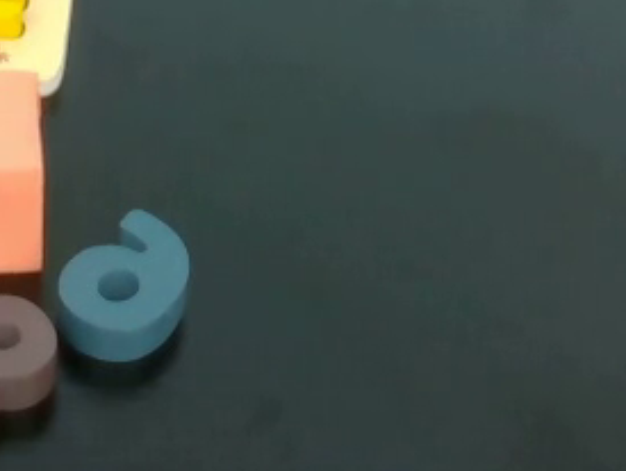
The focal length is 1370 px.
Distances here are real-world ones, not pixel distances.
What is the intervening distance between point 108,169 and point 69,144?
14mm

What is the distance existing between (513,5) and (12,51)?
0.533 feet

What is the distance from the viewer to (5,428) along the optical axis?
0.296m

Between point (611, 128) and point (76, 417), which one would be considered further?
point (611, 128)

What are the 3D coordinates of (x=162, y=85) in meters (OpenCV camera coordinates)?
(-0.043, -0.043, 0.387)

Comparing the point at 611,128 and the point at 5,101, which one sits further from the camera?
the point at 611,128

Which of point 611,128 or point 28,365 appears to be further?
point 611,128

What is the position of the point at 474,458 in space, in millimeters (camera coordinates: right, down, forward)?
(36, 49, 313)

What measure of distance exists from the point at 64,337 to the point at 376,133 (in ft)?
0.382

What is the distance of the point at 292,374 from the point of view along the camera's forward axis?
0.321 meters

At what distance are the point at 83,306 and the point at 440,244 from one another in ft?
0.326

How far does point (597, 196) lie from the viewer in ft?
1.255

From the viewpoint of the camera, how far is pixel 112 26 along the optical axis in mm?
402

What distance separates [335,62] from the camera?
1.333ft

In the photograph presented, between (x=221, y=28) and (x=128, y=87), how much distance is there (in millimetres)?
41

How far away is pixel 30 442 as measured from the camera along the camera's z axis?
0.968 ft

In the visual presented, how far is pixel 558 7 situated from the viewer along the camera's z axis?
44.5 cm

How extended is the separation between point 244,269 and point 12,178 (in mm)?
64

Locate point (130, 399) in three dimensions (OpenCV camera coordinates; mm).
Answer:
(-41, 37, 307)

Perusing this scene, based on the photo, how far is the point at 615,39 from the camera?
43.8 cm

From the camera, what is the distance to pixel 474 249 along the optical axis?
0.360 m
